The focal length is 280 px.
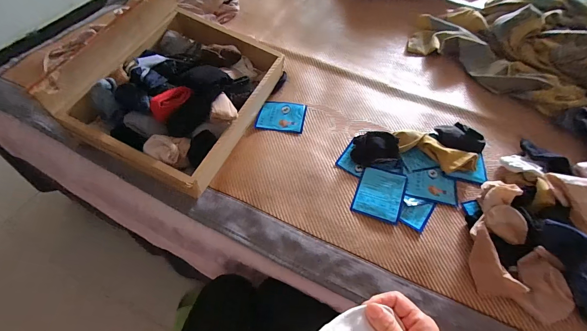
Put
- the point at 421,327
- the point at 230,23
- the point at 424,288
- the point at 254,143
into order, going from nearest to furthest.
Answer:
1. the point at 421,327
2. the point at 424,288
3. the point at 254,143
4. the point at 230,23

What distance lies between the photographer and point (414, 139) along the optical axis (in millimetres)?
589

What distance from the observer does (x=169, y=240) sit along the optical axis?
25.30 inches

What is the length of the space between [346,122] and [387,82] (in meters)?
0.190

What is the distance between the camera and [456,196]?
1.812ft

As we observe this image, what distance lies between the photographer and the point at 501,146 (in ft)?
2.042

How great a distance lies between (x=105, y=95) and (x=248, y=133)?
11.06 inches

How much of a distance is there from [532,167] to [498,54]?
392mm

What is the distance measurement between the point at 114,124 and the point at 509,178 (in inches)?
31.00

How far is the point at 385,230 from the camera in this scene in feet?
1.689

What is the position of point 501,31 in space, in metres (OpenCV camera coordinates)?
(0.552, -0.357, 0.756)

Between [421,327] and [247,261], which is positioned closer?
[421,327]

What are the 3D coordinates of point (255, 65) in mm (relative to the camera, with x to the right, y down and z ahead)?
(-94, -248, 706)

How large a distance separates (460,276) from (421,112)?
0.373 meters

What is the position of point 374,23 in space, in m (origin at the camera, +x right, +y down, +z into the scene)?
(0.246, -0.432, 0.867)

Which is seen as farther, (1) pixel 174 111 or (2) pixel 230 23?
(2) pixel 230 23

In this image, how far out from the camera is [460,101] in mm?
703

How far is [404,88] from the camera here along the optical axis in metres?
0.724

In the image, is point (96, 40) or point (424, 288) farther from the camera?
point (96, 40)

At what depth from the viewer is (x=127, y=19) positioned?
58.2 centimetres

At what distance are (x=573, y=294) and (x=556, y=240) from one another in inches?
3.07

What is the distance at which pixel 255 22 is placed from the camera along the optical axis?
861mm

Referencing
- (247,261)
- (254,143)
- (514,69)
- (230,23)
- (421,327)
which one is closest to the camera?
(421,327)
